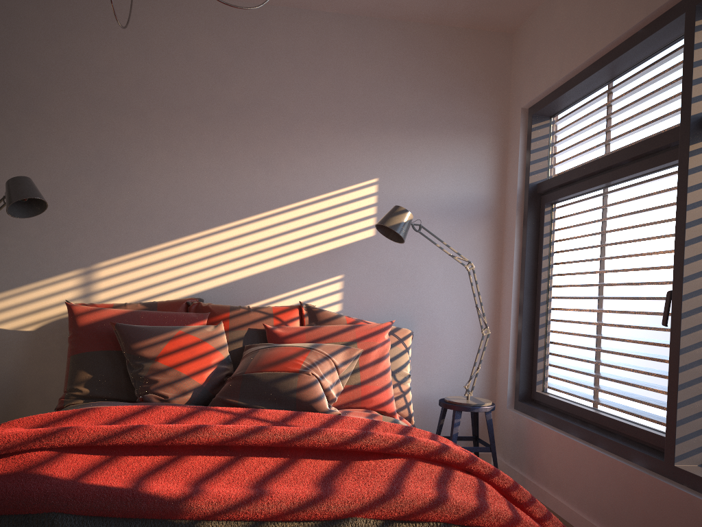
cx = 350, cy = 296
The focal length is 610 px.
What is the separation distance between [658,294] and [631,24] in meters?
1.22

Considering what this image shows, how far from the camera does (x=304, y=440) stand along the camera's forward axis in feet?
6.25

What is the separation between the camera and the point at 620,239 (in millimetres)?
3044

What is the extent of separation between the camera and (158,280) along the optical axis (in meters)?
3.78

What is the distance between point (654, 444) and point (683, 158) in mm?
1212

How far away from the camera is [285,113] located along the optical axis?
3.89 meters

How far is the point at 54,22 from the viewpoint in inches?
145

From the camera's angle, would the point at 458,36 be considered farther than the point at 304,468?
Yes

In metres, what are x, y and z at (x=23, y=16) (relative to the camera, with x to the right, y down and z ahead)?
(-1.97, -1.69, 3.66)

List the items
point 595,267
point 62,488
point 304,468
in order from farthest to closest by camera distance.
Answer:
1. point 595,267
2. point 304,468
3. point 62,488

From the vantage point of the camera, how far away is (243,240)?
3.85 m

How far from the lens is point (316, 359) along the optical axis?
9.77 ft

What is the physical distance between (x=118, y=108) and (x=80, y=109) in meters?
0.23

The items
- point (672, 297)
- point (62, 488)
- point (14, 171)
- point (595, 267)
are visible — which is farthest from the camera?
point (14, 171)

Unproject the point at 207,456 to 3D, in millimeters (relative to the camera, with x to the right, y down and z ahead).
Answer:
(-449, 499, 1899)

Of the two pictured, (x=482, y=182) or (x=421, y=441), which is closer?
(x=421, y=441)

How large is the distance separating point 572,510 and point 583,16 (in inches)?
99.8

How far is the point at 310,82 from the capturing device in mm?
3911

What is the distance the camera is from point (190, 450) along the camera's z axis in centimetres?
193

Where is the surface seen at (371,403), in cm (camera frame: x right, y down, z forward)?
(11, 54, 310)

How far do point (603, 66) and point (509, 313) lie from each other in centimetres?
157

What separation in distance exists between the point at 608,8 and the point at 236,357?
2.59 metres

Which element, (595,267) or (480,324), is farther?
(480,324)
